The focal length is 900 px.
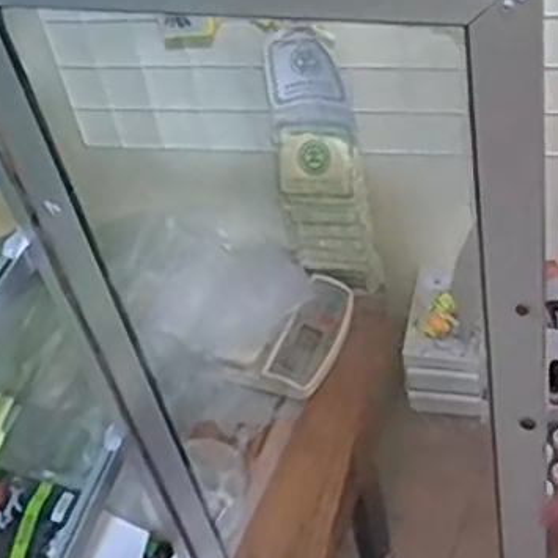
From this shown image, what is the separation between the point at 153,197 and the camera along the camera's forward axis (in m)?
1.089

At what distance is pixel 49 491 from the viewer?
32.63 inches

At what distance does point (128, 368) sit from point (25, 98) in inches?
8.82

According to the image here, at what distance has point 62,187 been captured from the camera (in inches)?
20.29

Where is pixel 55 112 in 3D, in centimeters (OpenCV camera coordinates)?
(-25.1, -19.0, 103.2)

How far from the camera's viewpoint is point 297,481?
3.066 feet

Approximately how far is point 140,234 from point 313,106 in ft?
0.951

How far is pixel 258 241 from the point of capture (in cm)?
109.4

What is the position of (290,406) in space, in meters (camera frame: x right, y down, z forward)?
(0.014, 0.133, 1.006)

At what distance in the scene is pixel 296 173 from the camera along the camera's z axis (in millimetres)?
985

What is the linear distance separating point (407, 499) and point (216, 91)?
20.56 inches

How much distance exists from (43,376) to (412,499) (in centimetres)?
44.4

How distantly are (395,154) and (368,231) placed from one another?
10.8 centimetres

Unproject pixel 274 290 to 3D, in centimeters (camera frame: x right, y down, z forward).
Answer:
(-0.4, 1.0, 107.0)

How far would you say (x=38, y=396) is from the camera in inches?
37.89

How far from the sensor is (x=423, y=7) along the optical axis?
0.354m

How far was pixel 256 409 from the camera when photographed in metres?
1.003

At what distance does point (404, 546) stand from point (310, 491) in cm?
23.7
